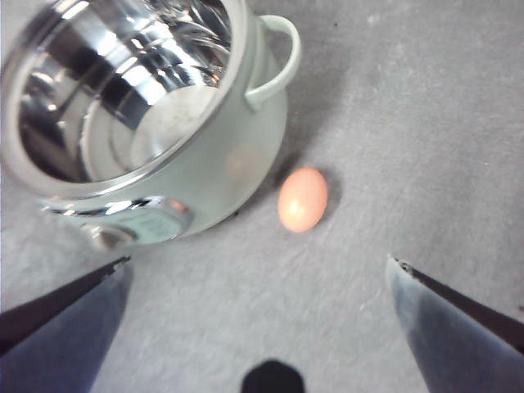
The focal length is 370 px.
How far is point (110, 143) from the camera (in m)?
0.392
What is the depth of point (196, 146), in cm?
25.3
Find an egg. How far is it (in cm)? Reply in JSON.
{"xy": [302, 199], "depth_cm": 31.5}
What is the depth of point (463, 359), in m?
0.094
